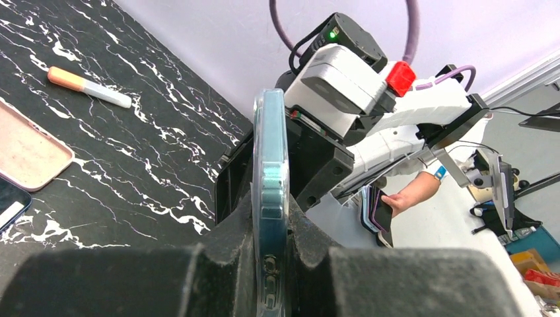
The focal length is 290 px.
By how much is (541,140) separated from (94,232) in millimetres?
3618

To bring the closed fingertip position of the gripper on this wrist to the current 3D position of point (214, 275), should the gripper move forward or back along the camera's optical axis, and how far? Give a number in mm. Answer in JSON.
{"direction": "back", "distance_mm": 109}

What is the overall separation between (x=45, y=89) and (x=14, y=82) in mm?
33

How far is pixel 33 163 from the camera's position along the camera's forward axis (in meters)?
0.339

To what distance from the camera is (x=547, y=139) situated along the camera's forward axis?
8.693ft

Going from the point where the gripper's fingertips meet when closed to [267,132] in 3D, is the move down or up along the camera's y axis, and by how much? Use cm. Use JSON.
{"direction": "up", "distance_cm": 2.8}

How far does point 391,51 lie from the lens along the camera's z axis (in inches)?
26.22

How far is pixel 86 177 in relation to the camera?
1.244 ft

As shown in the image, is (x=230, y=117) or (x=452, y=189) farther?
(x=452, y=189)

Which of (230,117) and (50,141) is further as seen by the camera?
(230,117)

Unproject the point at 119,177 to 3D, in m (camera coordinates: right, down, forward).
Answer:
(-0.227, 0.023, 0.413)

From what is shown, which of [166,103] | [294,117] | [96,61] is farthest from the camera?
[166,103]

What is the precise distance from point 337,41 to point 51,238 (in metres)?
0.363

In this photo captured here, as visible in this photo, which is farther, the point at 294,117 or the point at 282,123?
the point at 294,117

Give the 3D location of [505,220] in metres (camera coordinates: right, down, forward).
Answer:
(0.539, 0.138, 0.659)

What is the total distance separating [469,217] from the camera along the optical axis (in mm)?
2426

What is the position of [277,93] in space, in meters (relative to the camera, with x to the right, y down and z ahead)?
(0.001, -0.027, 0.114)

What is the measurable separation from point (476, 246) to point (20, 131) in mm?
2796

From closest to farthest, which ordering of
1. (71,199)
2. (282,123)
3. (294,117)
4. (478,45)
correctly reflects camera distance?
1. (282,123)
2. (294,117)
3. (71,199)
4. (478,45)

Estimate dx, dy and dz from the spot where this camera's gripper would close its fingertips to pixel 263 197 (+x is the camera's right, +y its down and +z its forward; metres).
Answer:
(-0.001, -0.007, -0.063)

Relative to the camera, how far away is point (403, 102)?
0.369 meters

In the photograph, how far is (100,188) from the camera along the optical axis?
38.4cm

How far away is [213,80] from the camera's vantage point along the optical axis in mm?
740

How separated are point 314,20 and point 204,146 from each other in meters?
0.380

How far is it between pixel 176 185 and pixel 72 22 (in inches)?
13.89

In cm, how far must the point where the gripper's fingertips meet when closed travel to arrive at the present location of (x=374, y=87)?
9.1

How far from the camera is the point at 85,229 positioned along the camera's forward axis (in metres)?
0.345
